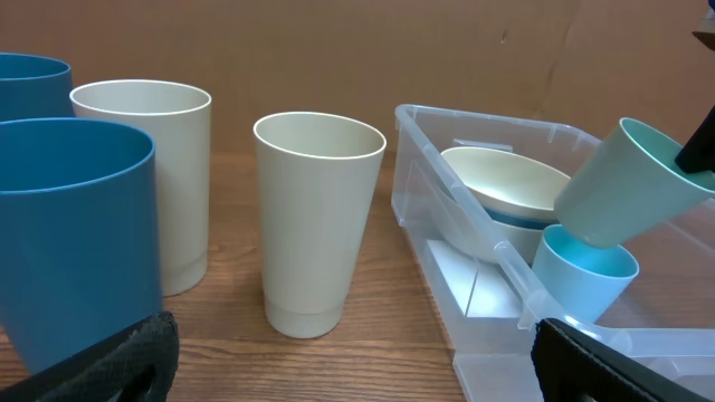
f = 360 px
Query: Which half of the picture (left or right) would you mask so that the part of the bowl at pixel (515, 184) stays visible?
Result: left
Query: After spinning the image half a turn, is the container at pixel (668, 294) on the left-hand side?
Result: yes
